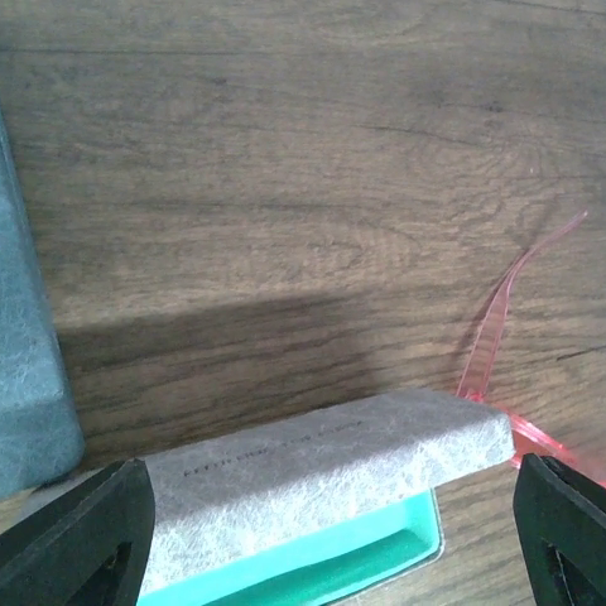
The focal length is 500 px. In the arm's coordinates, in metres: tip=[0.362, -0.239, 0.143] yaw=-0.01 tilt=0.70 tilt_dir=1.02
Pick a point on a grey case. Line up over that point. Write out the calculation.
Grey case: at (3, 434)
Spot straight below the gripper: (237, 441)
Error right in the image ~ -0.074 m
Error up in the image ~ 0.004 m
Image right, in the arm's axes = (cos(yaw), sin(yaw)) = (cos(-0.01), sin(-0.01)) = (1.000, -0.010)
Image up, in the arm's axes = (-sin(yaw), cos(yaw)) = (0.010, 1.000)
Move = error right * image right + error up * image up = -0.074 * (1.000, -0.010) + 0.004 * (0.010, 1.000) = (-0.074, 0.005) m
Goal = tip + move = (0.362, -0.239) + (-0.074, 0.005) = (0.288, -0.234) m
Distance to move = sqrt((-0.074)**2 + 0.005**2) = 0.074 m
Lined up before the move (within 0.02 m)? 0.074 >= 0.02, so no
